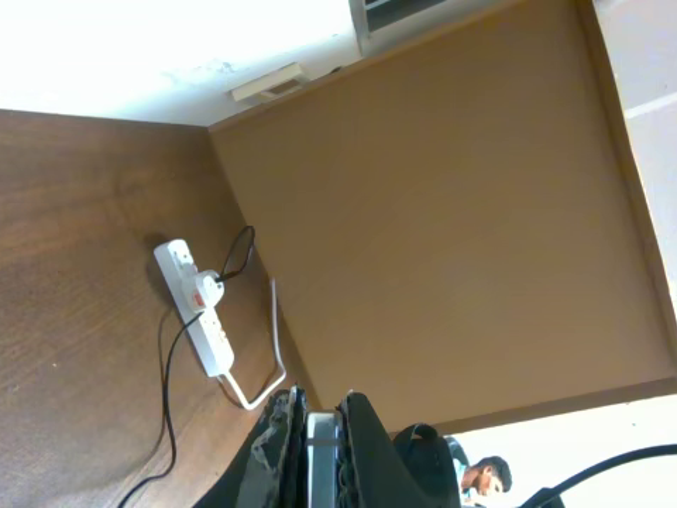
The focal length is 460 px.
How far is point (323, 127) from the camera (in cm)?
96.5
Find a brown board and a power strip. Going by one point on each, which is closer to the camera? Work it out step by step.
Brown board: pixel (433, 178), depth ≈ 95.0 cm
Power strip: pixel (174, 253), depth ≈ 64.3 cm
Compare the depths: 64.3 < 95.0
Closer to the camera: power strip
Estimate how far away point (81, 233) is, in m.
0.510
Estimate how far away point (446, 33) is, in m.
0.887
